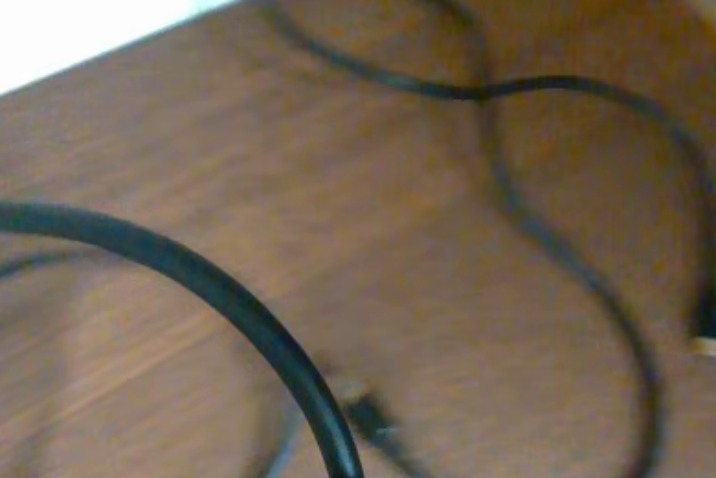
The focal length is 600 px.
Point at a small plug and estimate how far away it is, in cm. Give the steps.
Pixel: (711, 309)
Edge pixels: (710, 285), (714, 357)
Apparent span = √((714 − 710)² + (357 − 285)²) = 72 px
Real span ≈ 3.4 cm
Depth = focal length × real span / apparent span = 600 × 3.4 / 72 = 28.3 cm
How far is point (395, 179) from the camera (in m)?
0.279
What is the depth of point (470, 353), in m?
0.254
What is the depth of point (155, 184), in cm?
26.5
